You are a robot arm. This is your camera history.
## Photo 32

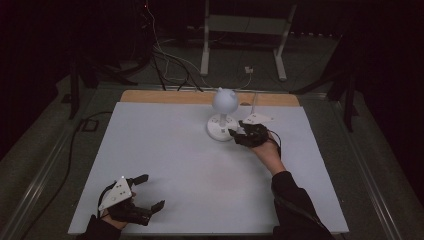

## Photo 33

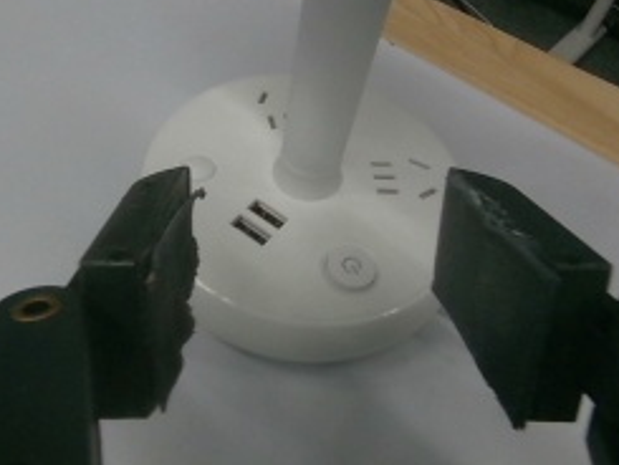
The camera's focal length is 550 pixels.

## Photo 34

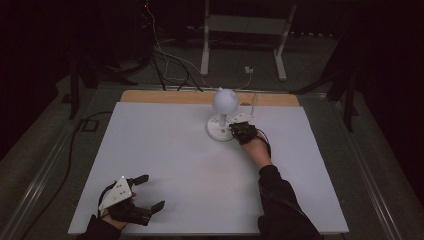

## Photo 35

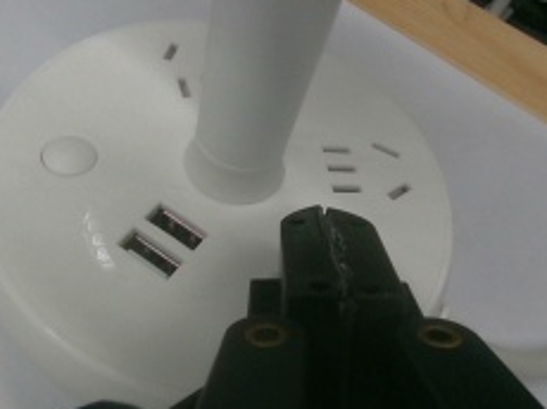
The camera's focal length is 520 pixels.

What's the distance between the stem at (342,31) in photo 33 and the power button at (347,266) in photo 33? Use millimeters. About 71 mm, straight-line.
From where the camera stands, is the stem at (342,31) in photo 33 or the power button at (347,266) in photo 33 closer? That would be the stem.
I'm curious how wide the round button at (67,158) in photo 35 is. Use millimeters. Just about 12 mm.
